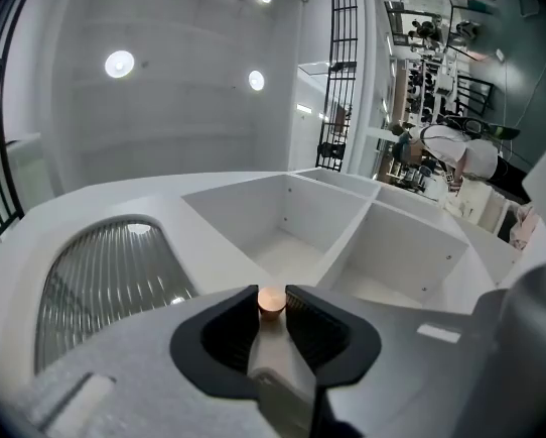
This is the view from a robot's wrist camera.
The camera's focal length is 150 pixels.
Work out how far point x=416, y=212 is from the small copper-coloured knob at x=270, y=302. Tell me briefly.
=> The 3D distance between point x=416, y=212 and the small copper-coloured knob at x=270, y=302 comes to 73.8 cm.
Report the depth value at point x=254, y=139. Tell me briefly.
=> The camera is separated from point x=254, y=139 by 520.5 cm.
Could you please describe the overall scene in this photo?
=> A dark gripper at the bottom of the view points towards a white structure with open, box-like compartments and a ribbed, shiny panel on the left. Behind it are pale grey surfaces with bright round lights and a black metal grid. At the upper right, a person and a cluttered room appear turned on their side.
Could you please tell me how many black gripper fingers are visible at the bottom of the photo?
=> There are two black gripper fingers.
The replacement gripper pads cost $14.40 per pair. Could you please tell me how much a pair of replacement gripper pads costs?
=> $14.40 per pair
